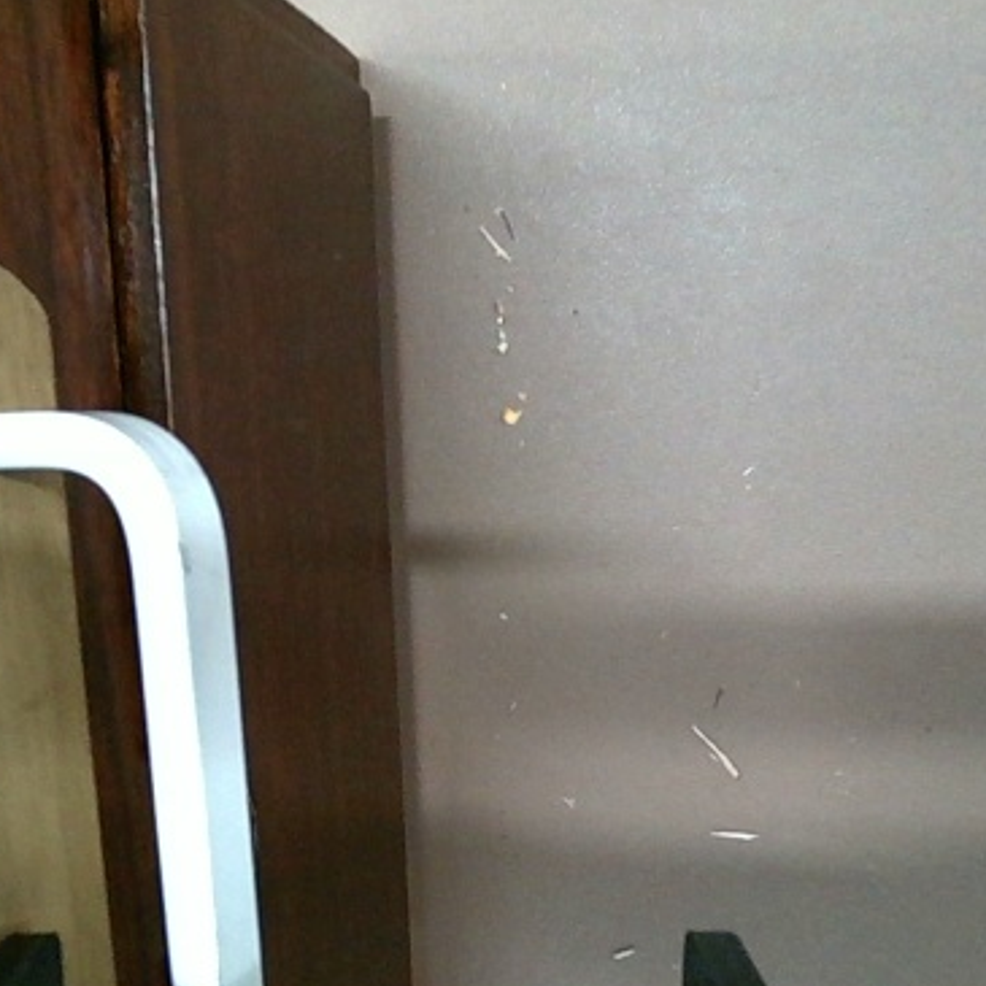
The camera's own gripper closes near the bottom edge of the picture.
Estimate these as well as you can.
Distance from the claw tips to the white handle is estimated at 3.3 inches.
